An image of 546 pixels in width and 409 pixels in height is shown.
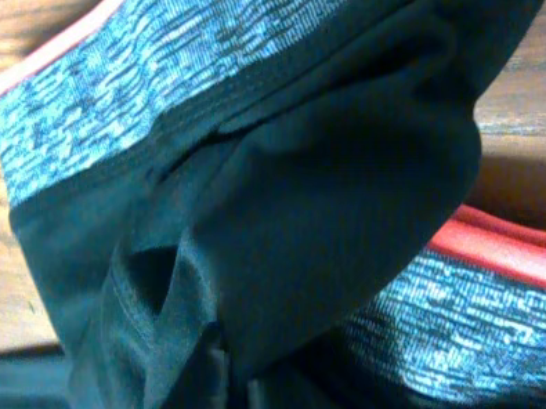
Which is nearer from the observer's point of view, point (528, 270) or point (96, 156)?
point (528, 270)

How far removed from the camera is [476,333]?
11.7cm

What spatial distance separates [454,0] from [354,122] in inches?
1.36

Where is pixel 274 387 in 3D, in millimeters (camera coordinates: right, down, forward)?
(0, 29, 71)

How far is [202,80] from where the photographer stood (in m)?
0.124

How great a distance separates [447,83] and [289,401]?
82 millimetres

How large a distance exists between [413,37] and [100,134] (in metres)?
0.098

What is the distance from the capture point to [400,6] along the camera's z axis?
0.347 ft

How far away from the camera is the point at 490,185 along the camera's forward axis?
0.428ft

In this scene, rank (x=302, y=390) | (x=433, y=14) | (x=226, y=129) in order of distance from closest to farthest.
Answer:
(x=302, y=390) < (x=433, y=14) < (x=226, y=129)

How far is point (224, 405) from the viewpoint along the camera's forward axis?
6.8cm

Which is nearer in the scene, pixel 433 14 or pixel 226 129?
pixel 433 14

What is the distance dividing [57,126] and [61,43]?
0.091ft

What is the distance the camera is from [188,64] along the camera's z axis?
0.412 ft

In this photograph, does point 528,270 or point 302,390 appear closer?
point 302,390

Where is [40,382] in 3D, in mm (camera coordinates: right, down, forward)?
(-132, 101, 247)

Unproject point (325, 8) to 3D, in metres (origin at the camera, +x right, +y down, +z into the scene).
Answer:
(0.013, -0.048, 0.110)

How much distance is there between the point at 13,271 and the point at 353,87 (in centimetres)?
19.6

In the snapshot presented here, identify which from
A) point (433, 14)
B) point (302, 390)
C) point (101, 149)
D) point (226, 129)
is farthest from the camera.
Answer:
point (101, 149)

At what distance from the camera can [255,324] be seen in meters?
0.089

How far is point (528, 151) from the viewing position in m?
0.124

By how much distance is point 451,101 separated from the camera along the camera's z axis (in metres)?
0.111

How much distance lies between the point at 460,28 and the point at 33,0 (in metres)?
0.140
